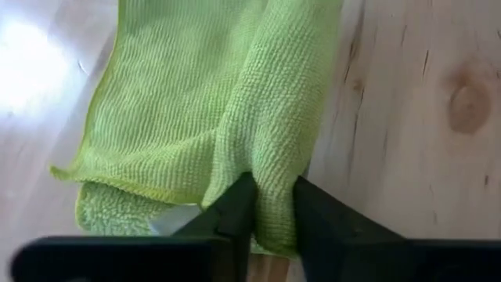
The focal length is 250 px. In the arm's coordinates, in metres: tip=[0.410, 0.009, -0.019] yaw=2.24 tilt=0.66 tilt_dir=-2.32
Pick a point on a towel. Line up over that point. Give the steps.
Towel: at (269, 169)
Spot straight below the gripper: (275, 187)
Gap right in the image ≈ -0.001 m
Gap up in the image ≈ 0.003 m
Image right, in the arm's axes = (cos(yaw), sin(yaw)) = (cos(2.24), sin(2.24)) = (-0.620, 0.784)
Image up, in the arm's axes = (-sin(yaw), cos(yaw)) = (-0.784, -0.620)
Move = gap right × image right + gap up × image up = -0.001 × (-0.620, 0.784) + 0.003 × (-0.784, -0.620) = (-0.002, -0.003) m
Target = tip + move = (0.410, 0.009) + (-0.002, -0.003) = (0.408, 0.006) m
Length of the move = √((-0.002)² + (-0.003)²) = 0.004 m
Lined up already (within 0.02 m)? 0.004 < 0.02, so yes
